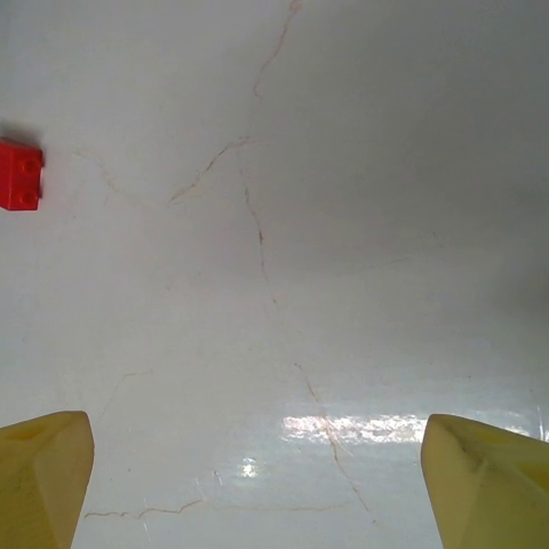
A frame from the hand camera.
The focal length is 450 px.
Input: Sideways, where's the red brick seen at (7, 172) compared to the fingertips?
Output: left: 4.8 inches
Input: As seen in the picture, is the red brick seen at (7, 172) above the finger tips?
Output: yes
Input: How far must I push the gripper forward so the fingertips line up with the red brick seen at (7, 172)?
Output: approx. 5.8 inches
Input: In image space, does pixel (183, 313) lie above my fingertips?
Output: yes
